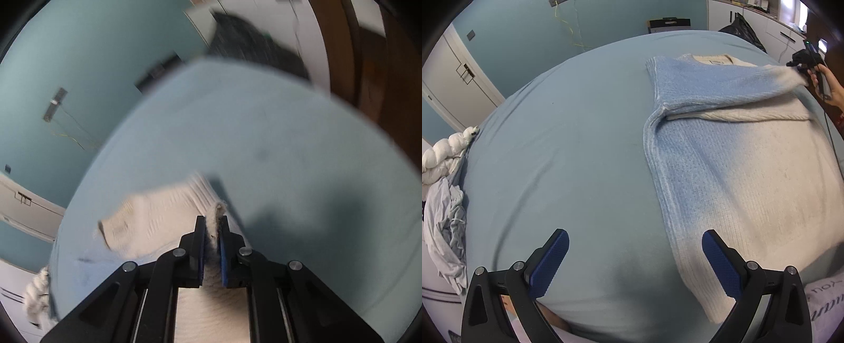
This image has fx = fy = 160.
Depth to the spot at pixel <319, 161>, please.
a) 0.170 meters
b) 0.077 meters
a
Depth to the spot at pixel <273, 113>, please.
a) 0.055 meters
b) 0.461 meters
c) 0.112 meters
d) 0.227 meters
d
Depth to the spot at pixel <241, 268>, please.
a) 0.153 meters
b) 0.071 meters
b
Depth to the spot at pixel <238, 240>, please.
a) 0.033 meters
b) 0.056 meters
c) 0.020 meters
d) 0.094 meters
d
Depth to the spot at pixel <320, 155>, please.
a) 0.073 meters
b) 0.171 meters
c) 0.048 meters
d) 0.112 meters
b
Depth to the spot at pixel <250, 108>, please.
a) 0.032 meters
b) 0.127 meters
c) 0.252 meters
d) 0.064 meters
c
